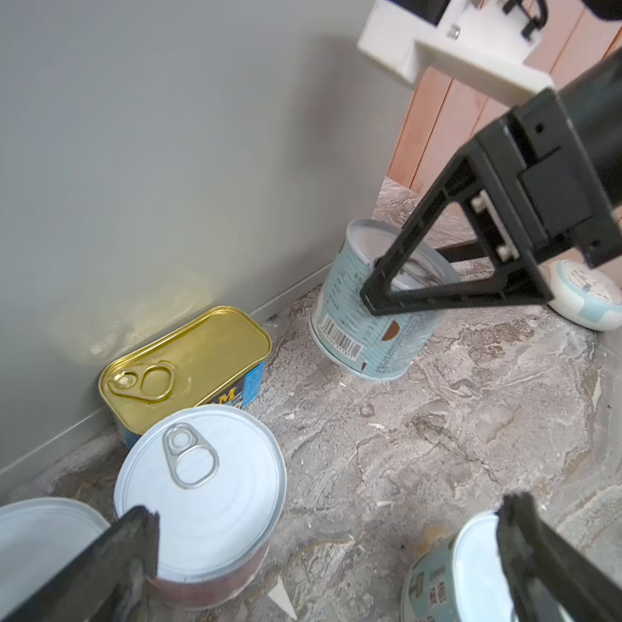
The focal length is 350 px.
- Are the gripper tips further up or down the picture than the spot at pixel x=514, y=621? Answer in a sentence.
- In the picture, the gripper tips appear further up.
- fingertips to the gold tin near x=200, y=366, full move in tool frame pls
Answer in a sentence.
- The TCP reaches the gold tin near x=200, y=366 after a tool-frame translation of 74 mm to the left, 34 mm down and 123 mm forward.
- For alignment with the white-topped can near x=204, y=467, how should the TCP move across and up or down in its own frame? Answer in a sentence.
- Shift 55 mm to the left and 46 mm down.
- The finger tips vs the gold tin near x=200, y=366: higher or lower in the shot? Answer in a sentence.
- In the shot, the finger tips appear lower than the gold tin near x=200, y=366.
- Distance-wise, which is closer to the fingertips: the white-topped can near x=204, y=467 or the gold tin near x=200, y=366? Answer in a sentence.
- The white-topped can is the nearer one.
